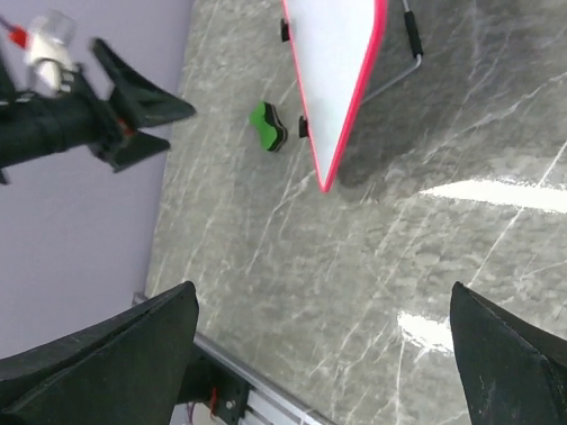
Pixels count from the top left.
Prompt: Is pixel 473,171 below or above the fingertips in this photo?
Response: Above.

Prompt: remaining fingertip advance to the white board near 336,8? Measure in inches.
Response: 10.9 in.

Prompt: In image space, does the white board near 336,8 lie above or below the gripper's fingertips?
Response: Above.

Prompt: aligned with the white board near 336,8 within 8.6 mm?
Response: No.

